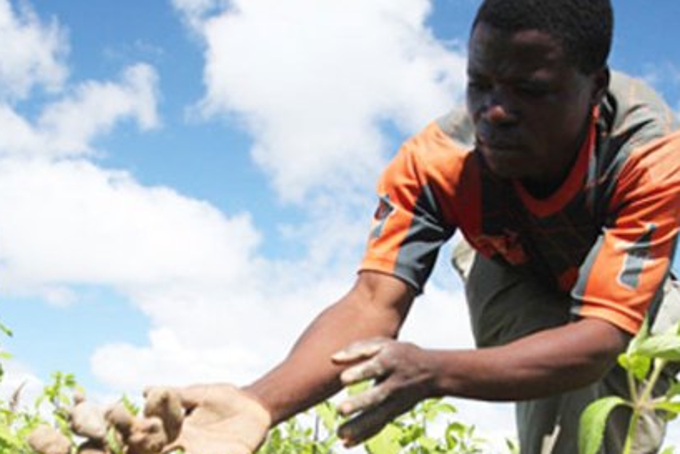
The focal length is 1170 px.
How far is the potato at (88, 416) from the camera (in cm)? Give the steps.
Opposite edges: (82, 396), (82, 437)
Real size ≈ 8.1 cm
Size in pixels = 437 − 396 = 41 px
Depth = focal length × real size / size in pixels = 1170 × 8.1 / 41 = 231.1 cm
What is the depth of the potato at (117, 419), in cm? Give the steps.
Opposite edges: (107, 407), (131, 433)
Real size ≈ 6.9 cm
Size in pixels = √((131 − 107)² + (433 − 407)²) = 35 px
Depth = focal length × real size / size in pixels = 1170 × 6.9 / 35 = 230.7 cm
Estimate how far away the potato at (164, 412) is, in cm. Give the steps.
Opposite edges: (167, 388), (168, 442)
Real size ≈ 10.9 cm
Size in pixels = √((168 − 167)² + (442 − 388)²) = 54 px
Depth = focal length × real size / size in pixels = 1170 × 10.9 / 54 = 236.2 cm
